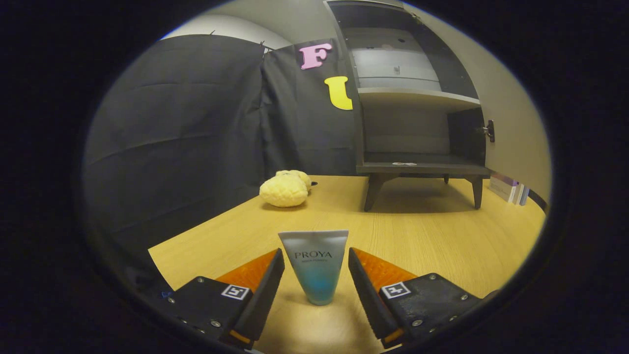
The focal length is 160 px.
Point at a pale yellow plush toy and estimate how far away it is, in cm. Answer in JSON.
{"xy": [285, 190], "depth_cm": 43.3}
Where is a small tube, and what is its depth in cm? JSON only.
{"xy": [315, 247], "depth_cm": 11.3}
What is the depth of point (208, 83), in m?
0.551
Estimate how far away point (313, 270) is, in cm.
11.6
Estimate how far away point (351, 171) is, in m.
0.897
